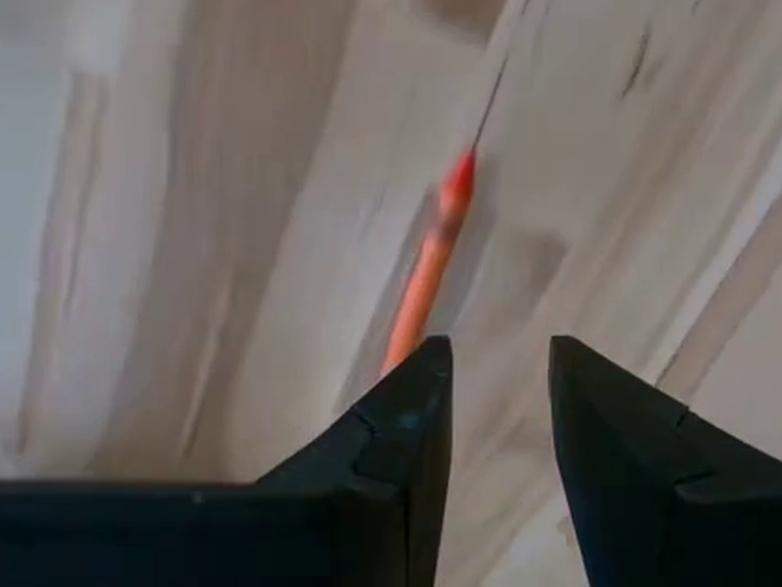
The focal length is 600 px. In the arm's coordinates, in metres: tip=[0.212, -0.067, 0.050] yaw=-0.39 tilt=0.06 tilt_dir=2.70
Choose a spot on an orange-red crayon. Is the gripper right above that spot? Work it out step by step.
Orange-red crayon: pixel (425, 268)
Where the gripper would land: (502, 252)
Offset right in the image ≈ -0.023 m
Offset up in the image ≈ -0.005 m
Image right, in the arm's axes = (cos(yaw), sin(yaw)) = (cos(-0.39), sin(-0.39)) = (0.925, -0.380)
Image up, in the arm's axes = (-sin(yaw), cos(yaw)) = (0.380, 0.925)
Move = offset right * image right + offset up * image up = -0.023 * (0.925, -0.380) + (-0.005) * (0.380, 0.925) = (-0.023, 0.004) m
New position = tip + move = (0.212, -0.067) + (-0.023, 0.004) = (0.189, -0.063) m
Distance to move = sqrt((-0.023)^2 + 0.004^2) = 0.023 m
Lined up (within 0.02 m)? 0.023 >= 0.02, so no
